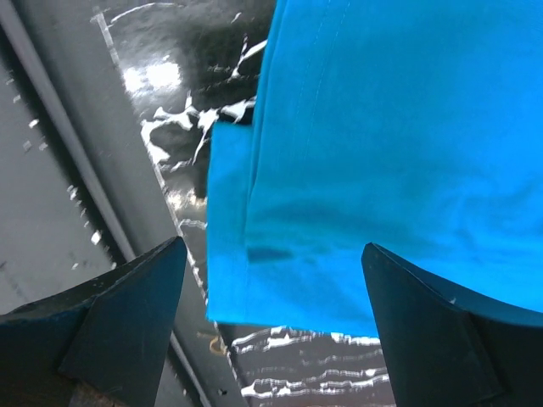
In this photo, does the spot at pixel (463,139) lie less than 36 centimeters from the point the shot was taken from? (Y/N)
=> Y.
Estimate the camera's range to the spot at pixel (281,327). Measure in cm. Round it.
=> Approximately 22 centimeters.
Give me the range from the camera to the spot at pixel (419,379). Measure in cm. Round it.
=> Approximately 9 centimeters.
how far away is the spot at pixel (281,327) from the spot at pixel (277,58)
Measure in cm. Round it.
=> Approximately 17 centimeters.
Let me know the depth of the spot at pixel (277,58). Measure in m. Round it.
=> Approximately 0.13 meters.
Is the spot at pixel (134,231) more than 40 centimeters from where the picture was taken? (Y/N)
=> N.
